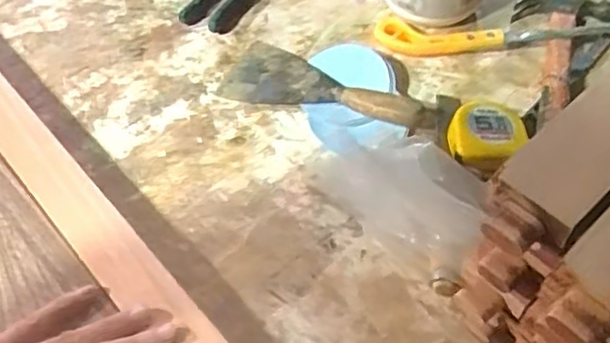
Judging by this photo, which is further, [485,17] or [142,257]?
[485,17]

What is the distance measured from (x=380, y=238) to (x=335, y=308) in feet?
0.24

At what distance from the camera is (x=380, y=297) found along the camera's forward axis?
1.653 feet

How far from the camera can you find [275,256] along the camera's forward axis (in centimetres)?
52.7

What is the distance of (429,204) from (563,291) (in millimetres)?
202

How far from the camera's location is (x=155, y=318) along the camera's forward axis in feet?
1.51

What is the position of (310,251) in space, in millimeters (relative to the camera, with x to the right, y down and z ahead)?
(4, 67, 528)

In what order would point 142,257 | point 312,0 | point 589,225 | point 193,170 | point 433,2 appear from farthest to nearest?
point 312,0, point 433,2, point 193,170, point 142,257, point 589,225

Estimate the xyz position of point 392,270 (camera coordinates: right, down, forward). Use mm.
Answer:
(71, 80, 513)

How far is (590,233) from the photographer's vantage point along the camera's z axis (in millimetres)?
296

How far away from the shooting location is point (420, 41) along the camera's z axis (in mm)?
663

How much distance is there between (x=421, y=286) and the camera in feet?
1.65

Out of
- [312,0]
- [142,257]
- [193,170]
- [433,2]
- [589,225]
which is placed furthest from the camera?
[312,0]

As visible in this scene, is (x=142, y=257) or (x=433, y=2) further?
(x=433, y=2)

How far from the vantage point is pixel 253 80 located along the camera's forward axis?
2.113 ft

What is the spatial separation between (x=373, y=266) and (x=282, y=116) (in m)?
0.18

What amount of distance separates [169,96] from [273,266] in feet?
0.73

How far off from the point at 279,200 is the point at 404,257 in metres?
0.12

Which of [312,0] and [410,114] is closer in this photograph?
[410,114]

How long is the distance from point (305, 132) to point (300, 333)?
0.20 m

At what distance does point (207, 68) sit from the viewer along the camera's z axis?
658 mm

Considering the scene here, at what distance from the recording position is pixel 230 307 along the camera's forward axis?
1.638 ft

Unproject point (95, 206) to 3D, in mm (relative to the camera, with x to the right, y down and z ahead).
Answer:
(-174, 29, 525)
